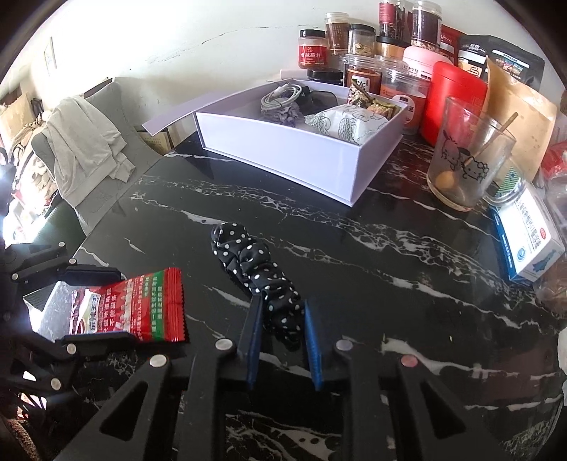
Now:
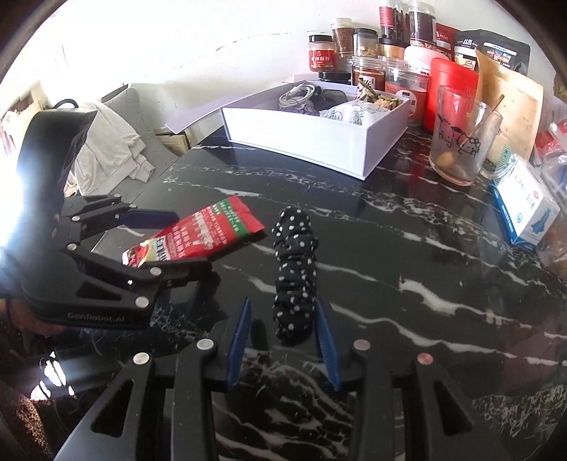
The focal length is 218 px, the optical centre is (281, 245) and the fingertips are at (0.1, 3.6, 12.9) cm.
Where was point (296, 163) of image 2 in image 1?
[274, 181]
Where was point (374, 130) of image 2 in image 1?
[367, 149]
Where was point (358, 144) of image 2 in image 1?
[347, 166]
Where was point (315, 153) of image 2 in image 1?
[296, 171]
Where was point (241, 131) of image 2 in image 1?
[215, 139]
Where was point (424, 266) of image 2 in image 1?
[412, 320]
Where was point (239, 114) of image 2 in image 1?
[213, 120]
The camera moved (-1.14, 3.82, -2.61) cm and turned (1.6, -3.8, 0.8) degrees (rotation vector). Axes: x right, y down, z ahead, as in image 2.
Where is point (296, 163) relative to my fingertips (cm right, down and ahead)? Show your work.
Match in image 1: (274, 181)
Lens distortion: too large to triangulate
Depth ≈ 24.8 cm
Right of the camera ≈ 1.7 cm
Down from the camera ≈ -9.8 cm
Offset = (right, down, depth) − fingertips = (1.7, -9.8, 24.8) − (0.1, 3.6, 12.9) = (1.6, -13.4, 11.9) cm
Between the fingers? no
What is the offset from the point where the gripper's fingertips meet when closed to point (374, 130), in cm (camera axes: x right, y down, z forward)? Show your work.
Match in image 1: (367, 149)
Lens distortion: too large to triangulate
Depth ≈ 18.5 cm
Right of the camera ≈ 9.4 cm
Down from the camera ≈ -11.6 cm
Offset = (right, down, depth) − fingertips = (9.4, -11.6, 18.5) − (0.1, 3.6, 12.9) = (9.3, -15.2, 5.6) cm
Between the fingers? no
